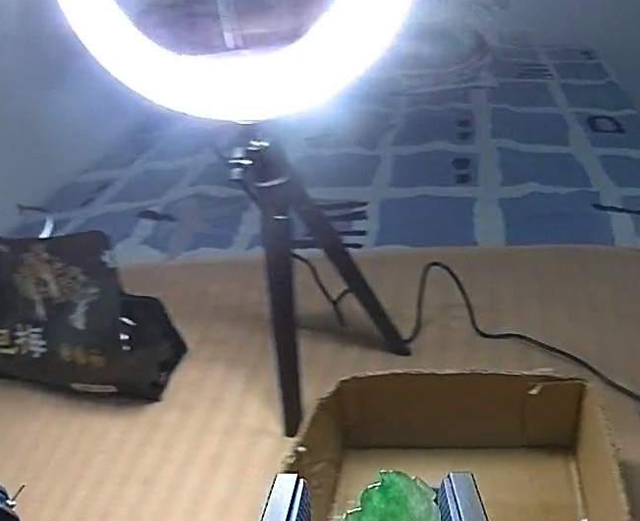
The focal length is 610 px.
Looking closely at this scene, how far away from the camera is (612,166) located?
746 millimetres

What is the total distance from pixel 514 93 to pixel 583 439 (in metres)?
0.848

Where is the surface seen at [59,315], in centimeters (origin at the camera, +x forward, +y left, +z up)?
(46.6, 21.6, -4.0)

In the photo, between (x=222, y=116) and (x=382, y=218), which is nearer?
(x=222, y=116)

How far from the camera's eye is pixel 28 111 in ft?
3.074

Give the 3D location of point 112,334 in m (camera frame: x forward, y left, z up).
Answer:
(0.442, 0.160, -0.053)

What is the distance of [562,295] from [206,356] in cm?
31.6

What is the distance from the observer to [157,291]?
61.4cm

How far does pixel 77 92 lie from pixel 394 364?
88.8cm

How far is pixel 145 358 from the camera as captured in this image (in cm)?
46.1

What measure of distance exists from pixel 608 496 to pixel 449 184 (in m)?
0.524

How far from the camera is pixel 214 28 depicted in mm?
347

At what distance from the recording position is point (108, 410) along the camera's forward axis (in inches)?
18.46

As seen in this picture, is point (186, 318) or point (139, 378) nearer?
point (139, 378)

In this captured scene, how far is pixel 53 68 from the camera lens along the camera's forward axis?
0.984 metres

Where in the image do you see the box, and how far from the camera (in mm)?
(603,459), 288 mm

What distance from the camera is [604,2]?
52.09 inches

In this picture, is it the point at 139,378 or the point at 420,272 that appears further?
the point at 420,272
